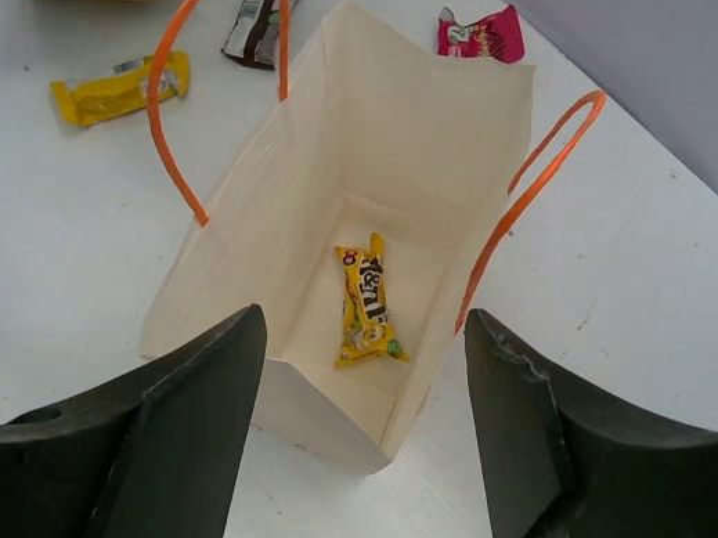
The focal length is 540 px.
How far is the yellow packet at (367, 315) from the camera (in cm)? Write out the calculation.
Real span ≈ 9.5 cm
Edges: (361, 249), (371, 355)
Span in the image = √((371 − 361)² + (355 − 249)²) = 106 px
Distance = focal length × real span / span in the image = 540 × 9.5 / 106 = 48.4 cm
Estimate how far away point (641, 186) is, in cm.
58.1
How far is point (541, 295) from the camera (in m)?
0.52
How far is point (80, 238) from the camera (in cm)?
50.0
